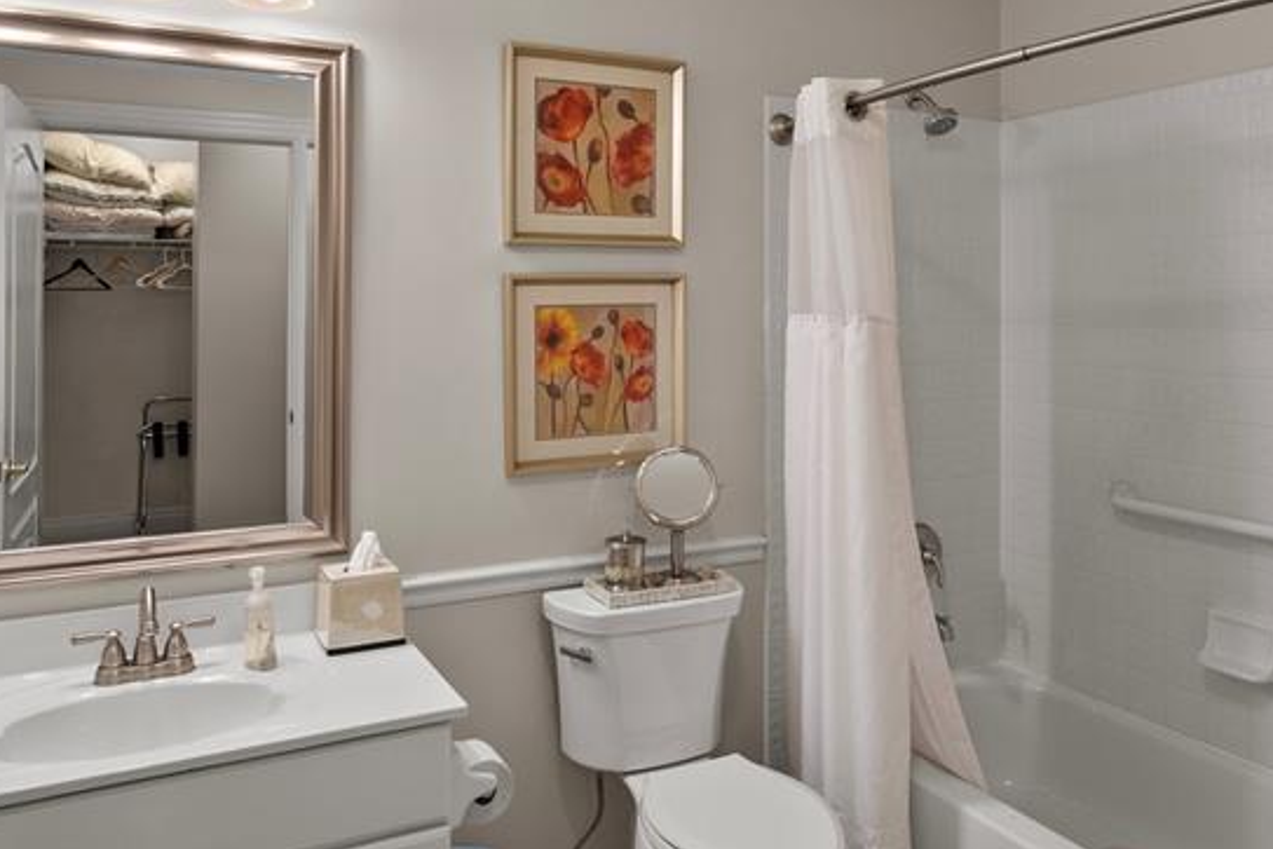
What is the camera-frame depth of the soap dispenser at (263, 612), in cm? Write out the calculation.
Edge pixels: (261, 565), (260, 671)
True size across the view ≈ 20.4 cm
Size in pixels = √((261 − 260)² + (671 − 565)²) = 106 px
Focal length ≈ 1000 px
Depth = focal length × true size / size in pixels = 1000 × 20.4 / 106 = 192.5 cm
